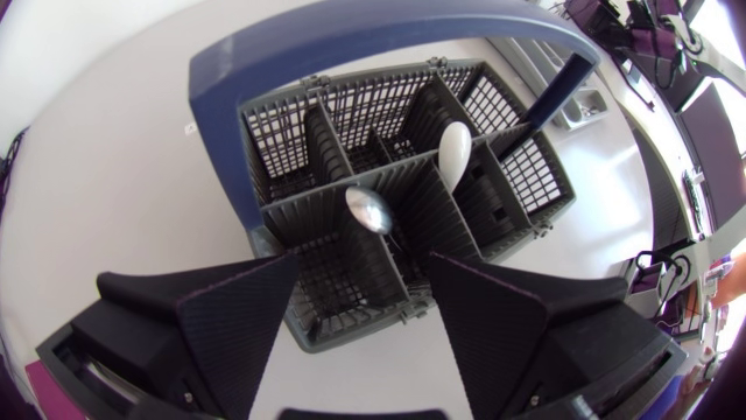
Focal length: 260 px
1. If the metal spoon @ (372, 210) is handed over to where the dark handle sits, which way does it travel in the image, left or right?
right
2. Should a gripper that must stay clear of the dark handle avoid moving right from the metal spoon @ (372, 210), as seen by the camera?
yes
